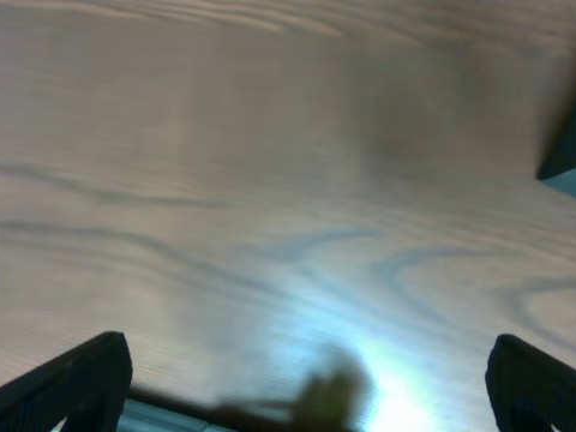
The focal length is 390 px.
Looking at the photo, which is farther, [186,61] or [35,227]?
[35,227]

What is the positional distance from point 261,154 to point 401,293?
18.8cm

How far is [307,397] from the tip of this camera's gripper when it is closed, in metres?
0.303

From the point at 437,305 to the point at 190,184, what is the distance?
0.868 feet

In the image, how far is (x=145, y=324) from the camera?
0.404 metres

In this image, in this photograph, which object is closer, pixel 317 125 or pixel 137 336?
pixel 317 125

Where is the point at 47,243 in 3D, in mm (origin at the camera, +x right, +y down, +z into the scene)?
(-261, 29, 432)

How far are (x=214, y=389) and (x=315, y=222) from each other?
19.2cm

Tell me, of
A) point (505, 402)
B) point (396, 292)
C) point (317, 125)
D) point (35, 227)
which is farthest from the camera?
point (35, 227)

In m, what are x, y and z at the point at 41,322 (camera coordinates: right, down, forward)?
(-0.266, 0.115, 0.429)

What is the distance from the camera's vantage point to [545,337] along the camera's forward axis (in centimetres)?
32.4

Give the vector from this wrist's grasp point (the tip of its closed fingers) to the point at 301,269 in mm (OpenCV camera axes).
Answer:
(10, 17, 276)

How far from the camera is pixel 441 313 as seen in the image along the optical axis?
34.3cm

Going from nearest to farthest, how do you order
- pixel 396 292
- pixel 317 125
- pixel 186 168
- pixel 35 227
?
pixel 396 292 → pixel 317 125 → pixel 186 168 → pixel 35 227

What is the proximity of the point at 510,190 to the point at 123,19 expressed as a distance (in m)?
0.429

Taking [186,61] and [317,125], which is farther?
[186,61]

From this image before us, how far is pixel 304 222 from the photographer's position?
373 millimetres

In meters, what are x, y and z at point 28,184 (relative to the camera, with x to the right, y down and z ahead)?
(-0.287, -0.035, 0.441)

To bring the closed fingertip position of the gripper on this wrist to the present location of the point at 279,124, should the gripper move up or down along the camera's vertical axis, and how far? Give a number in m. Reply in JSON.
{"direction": "up", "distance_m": 0.124}

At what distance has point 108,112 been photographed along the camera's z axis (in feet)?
1.390

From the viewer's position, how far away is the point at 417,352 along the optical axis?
346 millimetres

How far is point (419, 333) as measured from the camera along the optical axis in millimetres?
346

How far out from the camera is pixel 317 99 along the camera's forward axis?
1.233 feet

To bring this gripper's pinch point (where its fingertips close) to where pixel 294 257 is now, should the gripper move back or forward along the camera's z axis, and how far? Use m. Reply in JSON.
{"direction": "forward", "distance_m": 0.278}

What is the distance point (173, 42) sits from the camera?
411 millimetres

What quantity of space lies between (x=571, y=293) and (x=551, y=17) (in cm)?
24.4

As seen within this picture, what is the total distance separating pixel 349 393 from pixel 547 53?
0.355m
